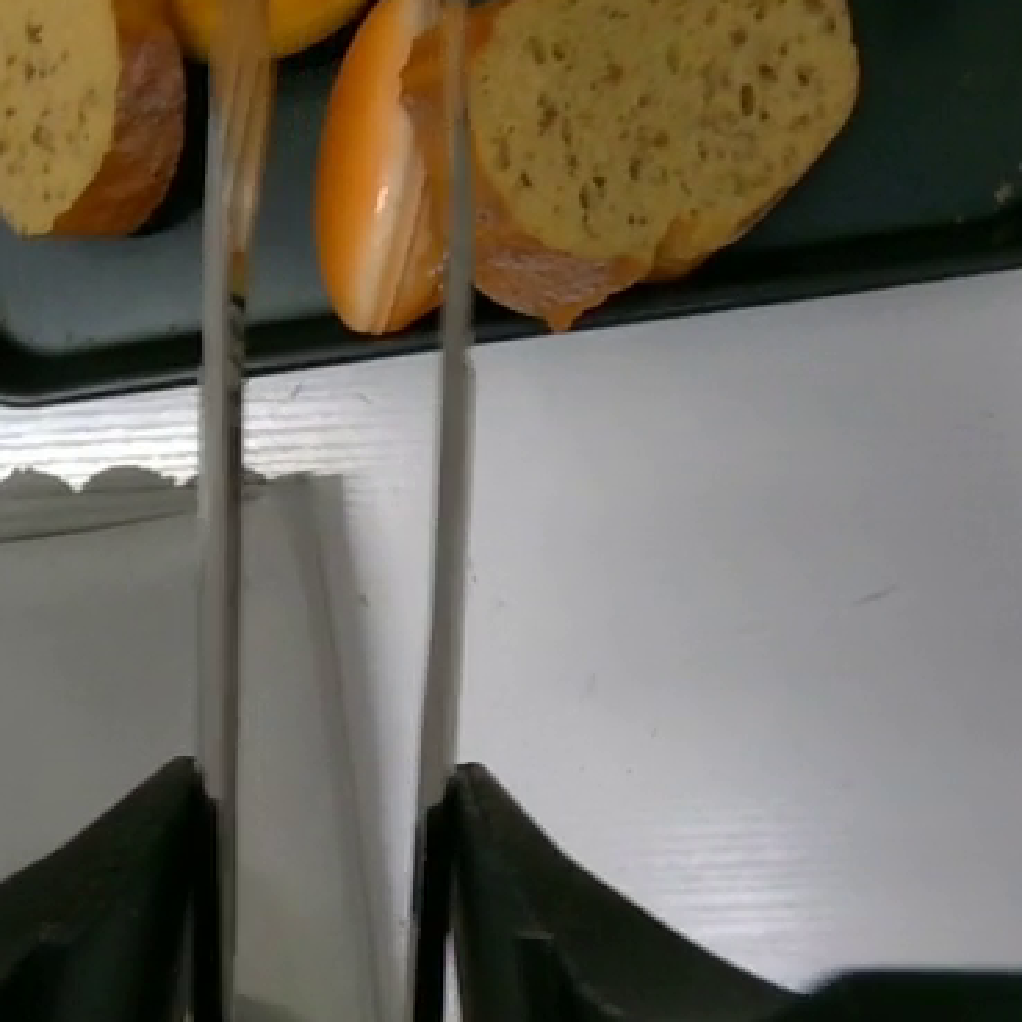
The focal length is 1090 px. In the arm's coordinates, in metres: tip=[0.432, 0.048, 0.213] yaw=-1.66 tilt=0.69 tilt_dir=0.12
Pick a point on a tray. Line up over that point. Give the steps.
Tray: at (1017, 112)
Spot straight below the gripper: (461, 582)
Gap right in the picture ≈ 0.146 m
Gap up in the picture ≈ 0.130 m
Picture right, in the arm's axes = (cos(yaw), sin(yaw)) = (cos(-1.66), sin(-1.66)) = (-0.089, -0.996)
Picture up, in the arm's axes = (-sin(yaw), cos(yaw)) = (0.996, -0.089)
Move = gap right × picture right + gap up × picture up = 0.146 × (-0.089, -0.996) + 0.130 × (0.996, -0.089) = (0.116, -0.157) m
Target = tip + move = (0.432, 0.048) + (0.116, -0.157) = (0.548, -0.109) m
Distance to move = √(0.116² + (-0.157)²) = 0.195 m
Lined up before the move (within 0.02 m)? 0.195 ≥ 0.02, so no
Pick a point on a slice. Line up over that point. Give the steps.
Slice: at (51, 84)
Spot straight below the gripper: (461, 582)
Gap right in the picture ≈ -0.102 m
Gap up in the picture ≈ 0.134 m
Picture right, in the arm's axes = (cos(yaw), sin(yaw)) = (cos(-1.66), sin(-1.66)) = (-0.089, -0.996)
Picture up, in the arm's axes = (-sin(yaw), cos(yaw)) = (0.996, -0.089)
Move = gap right × picture right + gap up × picture up = -0.102 × (-0.089, -0.996) + 0.134 × (0.996, -0.089) = (0.143, 0.090) m
Target = tip + move = (0.432, 0.048) + (0.143, 0.090) = (0.575, 0.138) m
Distance to move = √(0.143² + 0.090²) = 0.169 m
Lined up before the move (within 0.02 m)? 0.169 ≥ 0.02, so no
